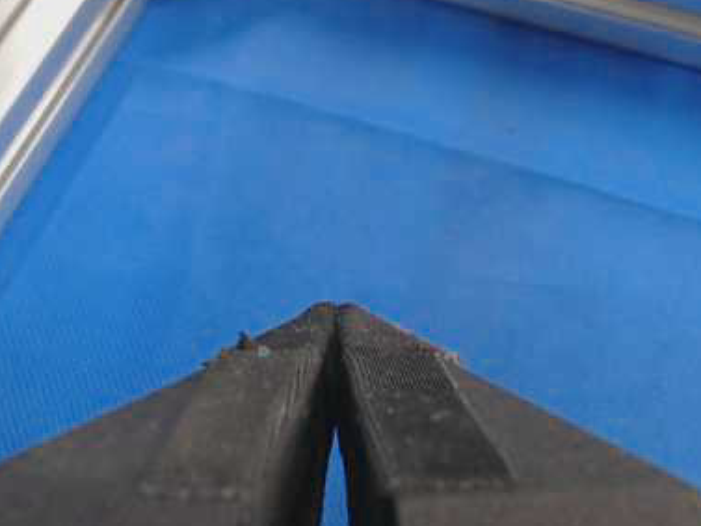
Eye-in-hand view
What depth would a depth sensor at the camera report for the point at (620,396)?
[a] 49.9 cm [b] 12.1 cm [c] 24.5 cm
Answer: c
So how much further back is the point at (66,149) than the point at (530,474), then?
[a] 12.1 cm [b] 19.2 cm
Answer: b
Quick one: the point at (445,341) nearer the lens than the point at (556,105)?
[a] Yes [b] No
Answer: a
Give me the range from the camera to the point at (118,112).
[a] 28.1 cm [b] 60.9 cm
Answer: a
